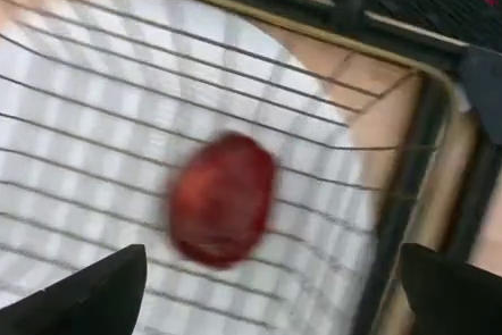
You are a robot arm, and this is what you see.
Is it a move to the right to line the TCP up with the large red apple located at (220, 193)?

No.

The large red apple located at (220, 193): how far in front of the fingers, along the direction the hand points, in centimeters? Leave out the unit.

10.3

